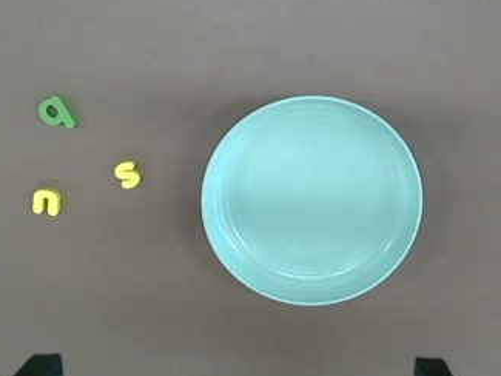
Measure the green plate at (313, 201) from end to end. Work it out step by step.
Physical size ≈ 20.0 cm
Edge pixels: (201, 201), (423, 201)
Apparent size = 423 − 201 = 222 px
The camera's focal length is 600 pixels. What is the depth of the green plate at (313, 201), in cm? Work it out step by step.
Distance = focal length × physical size / apparent size = 600 × 20.0 / 222 = 54.1 cm
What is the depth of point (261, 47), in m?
0.528
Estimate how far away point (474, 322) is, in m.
0.589
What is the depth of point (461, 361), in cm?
59.9
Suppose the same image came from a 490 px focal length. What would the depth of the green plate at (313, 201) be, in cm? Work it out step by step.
Distance = focal length × physical size / apparent size = 490 × 20.0 / 222 = 44.1 cm
